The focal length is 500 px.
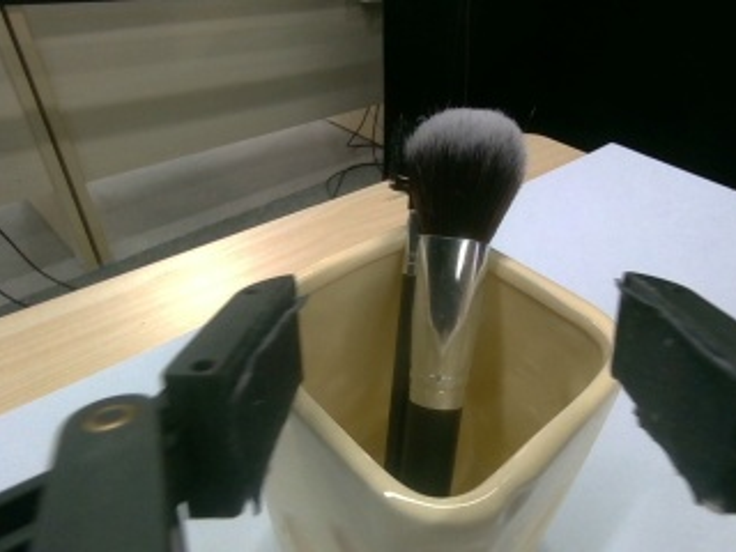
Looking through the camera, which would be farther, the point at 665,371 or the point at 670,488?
the point at 670,488

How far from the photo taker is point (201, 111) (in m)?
1.340

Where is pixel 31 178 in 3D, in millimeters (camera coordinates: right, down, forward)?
(-739, -216, 1159)

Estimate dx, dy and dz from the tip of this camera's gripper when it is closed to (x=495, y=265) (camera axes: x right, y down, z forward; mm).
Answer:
(20, -11, 39)

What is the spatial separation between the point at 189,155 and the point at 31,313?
1155 millimetres

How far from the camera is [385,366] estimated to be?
182 mm

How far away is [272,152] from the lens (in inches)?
65.69

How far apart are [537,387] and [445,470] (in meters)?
0.040

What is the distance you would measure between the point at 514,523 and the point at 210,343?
0.073m

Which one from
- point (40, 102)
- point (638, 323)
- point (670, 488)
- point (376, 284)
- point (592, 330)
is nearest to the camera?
point (638, 323)

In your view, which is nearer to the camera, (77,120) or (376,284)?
(376,284)

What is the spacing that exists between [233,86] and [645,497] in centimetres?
139.4

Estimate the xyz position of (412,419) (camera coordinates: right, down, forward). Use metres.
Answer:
(0.013, 0.042, 0.144)

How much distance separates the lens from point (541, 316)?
0.471ft

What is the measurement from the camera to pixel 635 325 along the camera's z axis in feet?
0.282

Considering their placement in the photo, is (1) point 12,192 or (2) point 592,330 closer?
(2) point 592,330

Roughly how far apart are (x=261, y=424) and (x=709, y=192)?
0.492m

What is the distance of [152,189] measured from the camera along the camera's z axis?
4.739 ft

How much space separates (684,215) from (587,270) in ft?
0.451

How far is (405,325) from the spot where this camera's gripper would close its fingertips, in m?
0.042

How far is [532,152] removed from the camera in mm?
523

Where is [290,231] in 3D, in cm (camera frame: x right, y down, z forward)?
(-5.9, -3.5, 39.4)

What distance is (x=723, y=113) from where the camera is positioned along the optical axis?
83.5 centimetres

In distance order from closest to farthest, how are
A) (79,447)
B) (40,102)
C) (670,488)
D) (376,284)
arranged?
1. (79,447)
2. (376,284)
3. (670,488)
4. (40,102)

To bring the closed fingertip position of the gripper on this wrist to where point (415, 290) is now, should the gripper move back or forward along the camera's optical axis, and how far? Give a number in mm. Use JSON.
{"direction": "forward", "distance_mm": 35}

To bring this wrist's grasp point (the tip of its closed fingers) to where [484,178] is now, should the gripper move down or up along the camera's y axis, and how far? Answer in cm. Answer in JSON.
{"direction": "up", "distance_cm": 3.4}

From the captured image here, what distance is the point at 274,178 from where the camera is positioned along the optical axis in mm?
1696
